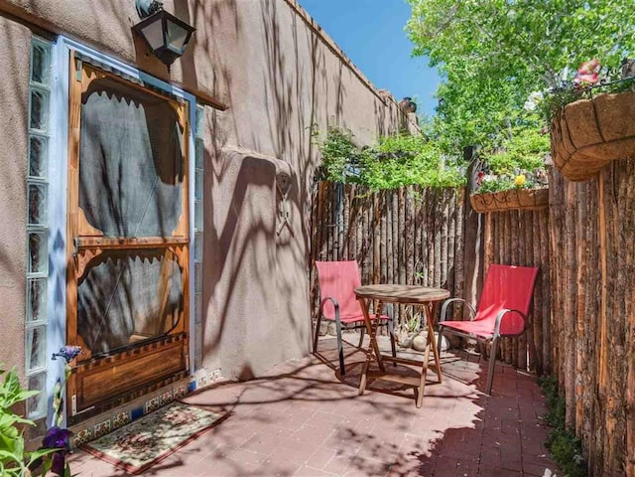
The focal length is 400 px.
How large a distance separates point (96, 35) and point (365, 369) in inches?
122

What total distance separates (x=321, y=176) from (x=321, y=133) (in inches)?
29.3

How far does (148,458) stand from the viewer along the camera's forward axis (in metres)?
2.31

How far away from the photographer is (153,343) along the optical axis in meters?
3.02

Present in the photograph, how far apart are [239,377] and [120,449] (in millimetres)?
1219

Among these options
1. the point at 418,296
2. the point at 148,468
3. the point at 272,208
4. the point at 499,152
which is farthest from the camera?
the point at 499,152

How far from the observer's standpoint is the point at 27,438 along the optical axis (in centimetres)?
218

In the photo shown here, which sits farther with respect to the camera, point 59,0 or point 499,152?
point 499,152

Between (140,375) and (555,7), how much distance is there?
1035 centimetres

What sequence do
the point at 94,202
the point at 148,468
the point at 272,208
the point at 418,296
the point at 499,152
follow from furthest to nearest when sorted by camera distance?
the point at 499,152, the point at 272,208, the point at 418,296, the point at 94,202, the point at 148,468

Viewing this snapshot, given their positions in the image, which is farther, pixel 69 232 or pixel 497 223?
pixel 497 223

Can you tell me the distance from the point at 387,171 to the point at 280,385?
3.27 metres

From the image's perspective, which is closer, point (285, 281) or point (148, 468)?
point (148, 468)

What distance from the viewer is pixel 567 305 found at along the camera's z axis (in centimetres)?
257

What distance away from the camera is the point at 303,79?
5.30 metres

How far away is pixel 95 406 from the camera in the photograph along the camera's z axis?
256cm

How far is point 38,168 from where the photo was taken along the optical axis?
230 cm

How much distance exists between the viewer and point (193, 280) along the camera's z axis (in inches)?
134

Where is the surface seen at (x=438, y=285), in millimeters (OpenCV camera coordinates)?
(1422, 556, 4707)

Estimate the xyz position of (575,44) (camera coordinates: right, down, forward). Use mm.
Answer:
(5854, -4394, 9039)

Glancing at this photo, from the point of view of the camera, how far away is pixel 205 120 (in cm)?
353

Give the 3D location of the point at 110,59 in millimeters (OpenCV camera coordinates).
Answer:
(-1379, -1194, 2660)

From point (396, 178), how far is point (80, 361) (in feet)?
13.5
